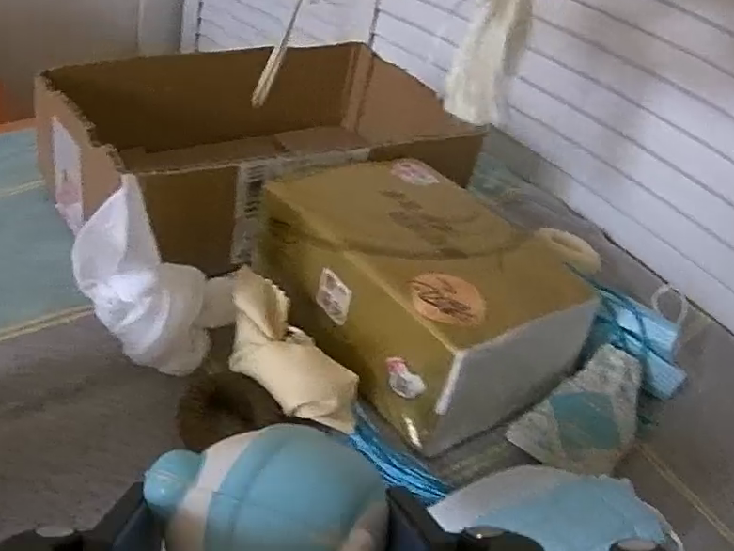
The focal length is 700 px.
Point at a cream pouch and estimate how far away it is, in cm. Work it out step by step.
Position in the image: (290, 361)
Endpoints: (232, 302), (344, 433)
Apparent span = sqrt((344 - 232)**2 + (433 - 302)**2) = 172 px
True span ~ 6.9 cm
Depth = focal length * true span / apparent span = 700 * 6.9 / 172 = 28.1 cm
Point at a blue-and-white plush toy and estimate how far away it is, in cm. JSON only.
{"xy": [272, 530], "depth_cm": 12.0}
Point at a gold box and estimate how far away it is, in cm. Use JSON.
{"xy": [422, 286], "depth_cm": 25.9}
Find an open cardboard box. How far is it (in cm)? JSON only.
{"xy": [243, 131], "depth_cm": 45.0}
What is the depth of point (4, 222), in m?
0.36
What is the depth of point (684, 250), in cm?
40.6
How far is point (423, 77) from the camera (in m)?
0.57
